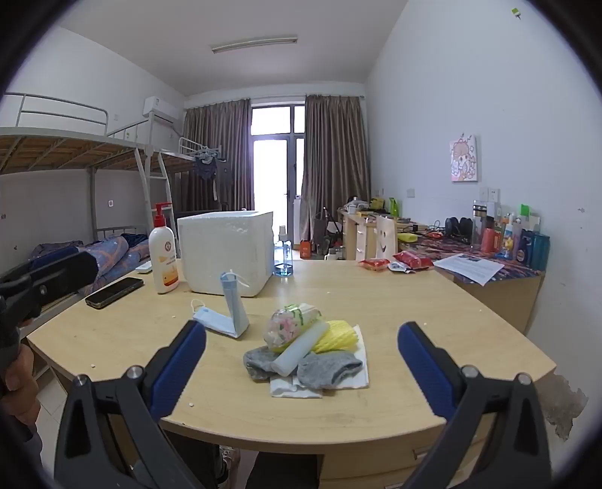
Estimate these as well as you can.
* **the surface at [303, 353] distance to camera:** 248 mm.
* **the surface at [230, 251] distance to camera:** 427 mm.
* **the surface at [218, 350] distance to camera:** 281 mm.
